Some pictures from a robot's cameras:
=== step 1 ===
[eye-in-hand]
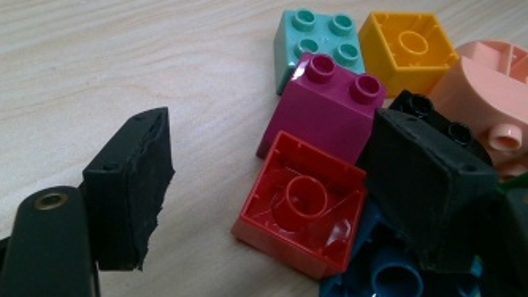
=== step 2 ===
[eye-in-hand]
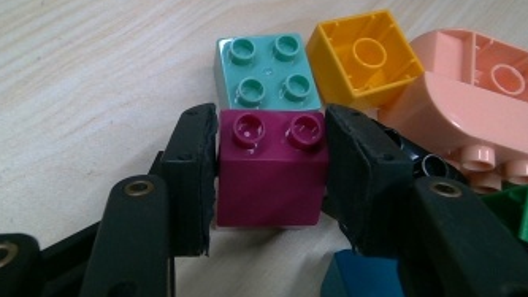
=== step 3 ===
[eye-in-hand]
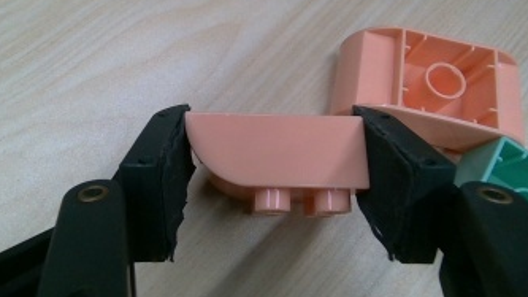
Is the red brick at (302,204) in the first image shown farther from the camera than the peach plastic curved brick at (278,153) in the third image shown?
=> Yes
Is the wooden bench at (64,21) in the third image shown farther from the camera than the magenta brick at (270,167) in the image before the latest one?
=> Yes
